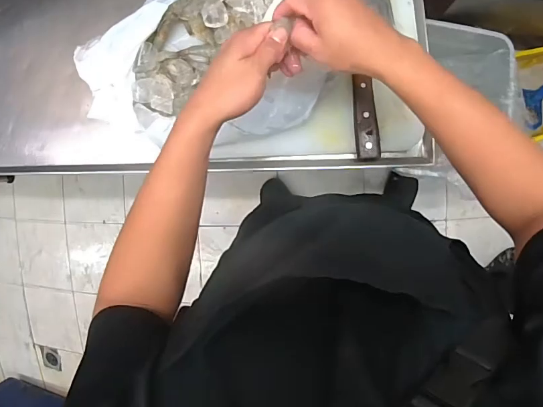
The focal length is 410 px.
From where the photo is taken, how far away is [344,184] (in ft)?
4.396

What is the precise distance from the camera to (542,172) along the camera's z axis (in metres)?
0.305

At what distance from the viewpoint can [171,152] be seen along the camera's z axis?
0.386m

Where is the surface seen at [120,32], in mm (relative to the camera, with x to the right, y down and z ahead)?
(-226, -243, 537)

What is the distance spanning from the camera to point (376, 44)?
1.120 feet

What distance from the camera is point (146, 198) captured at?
0.390 metres

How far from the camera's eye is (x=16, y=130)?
2.121 feet

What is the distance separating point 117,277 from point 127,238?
0.041 meters

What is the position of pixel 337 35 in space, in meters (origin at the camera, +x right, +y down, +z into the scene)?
(0.059, -0.150, 0.344)

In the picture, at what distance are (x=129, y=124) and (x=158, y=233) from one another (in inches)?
10.22

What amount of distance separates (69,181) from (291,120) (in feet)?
4.461

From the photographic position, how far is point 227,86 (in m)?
0.367

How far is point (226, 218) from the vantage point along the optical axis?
4.754 ft

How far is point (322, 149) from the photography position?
0.558 m

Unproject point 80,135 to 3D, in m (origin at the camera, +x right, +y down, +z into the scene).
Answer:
(-0.316, -0.104, 0.621)
